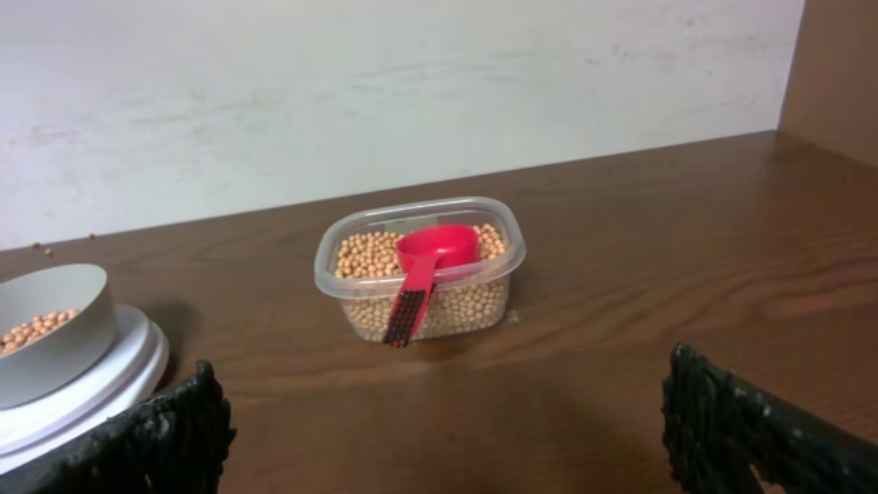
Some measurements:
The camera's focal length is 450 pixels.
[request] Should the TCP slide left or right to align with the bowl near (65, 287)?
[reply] The side of the gripper that the bowl near (65, 287) is on is the left.
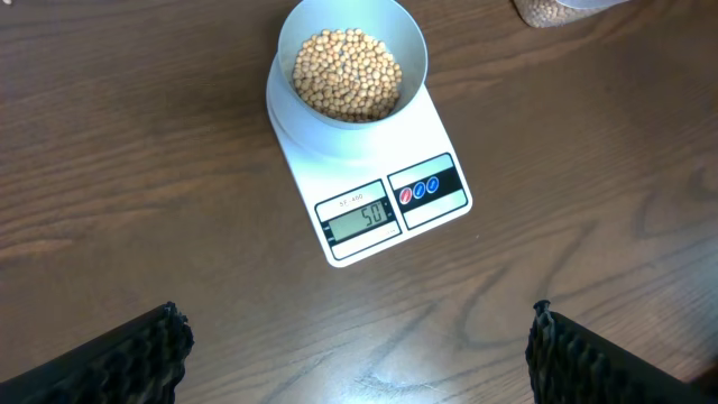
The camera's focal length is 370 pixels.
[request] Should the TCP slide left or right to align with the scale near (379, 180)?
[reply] The side of the gripper that the scale near (379, 180) is on is the right.
